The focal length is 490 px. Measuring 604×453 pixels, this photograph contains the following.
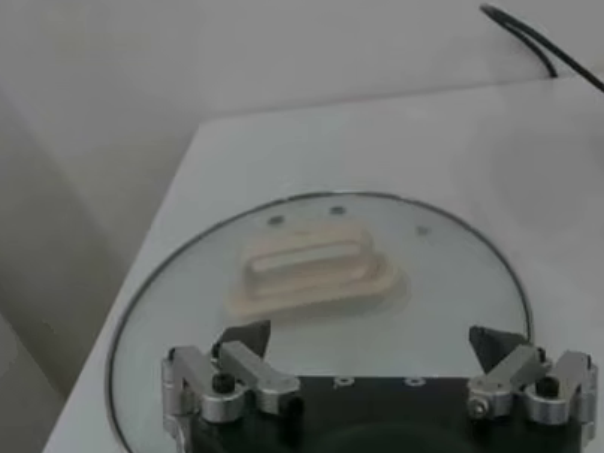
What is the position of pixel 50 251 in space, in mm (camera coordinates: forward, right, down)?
(794, -388, 39)

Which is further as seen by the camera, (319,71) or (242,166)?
(319,71)

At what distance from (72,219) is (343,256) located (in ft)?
1.881

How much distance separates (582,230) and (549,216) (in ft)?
0.095

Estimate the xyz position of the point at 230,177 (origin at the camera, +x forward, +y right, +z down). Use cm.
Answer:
(50.8, -7.1, -5.0)

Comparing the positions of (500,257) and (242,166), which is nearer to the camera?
(500,257)

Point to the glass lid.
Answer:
(314,274)

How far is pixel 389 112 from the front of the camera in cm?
57.8

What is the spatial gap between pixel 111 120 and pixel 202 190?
0.241 m

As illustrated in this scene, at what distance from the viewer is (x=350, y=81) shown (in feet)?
2.001

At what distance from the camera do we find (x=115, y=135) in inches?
26.31

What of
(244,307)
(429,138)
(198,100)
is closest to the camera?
(244,307)

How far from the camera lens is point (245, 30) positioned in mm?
578

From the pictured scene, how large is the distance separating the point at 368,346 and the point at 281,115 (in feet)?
1.221

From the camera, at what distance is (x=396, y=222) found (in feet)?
1.330

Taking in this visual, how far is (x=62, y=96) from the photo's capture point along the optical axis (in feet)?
2.092

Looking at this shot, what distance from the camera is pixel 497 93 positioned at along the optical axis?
0.580m

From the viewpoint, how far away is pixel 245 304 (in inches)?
12.55
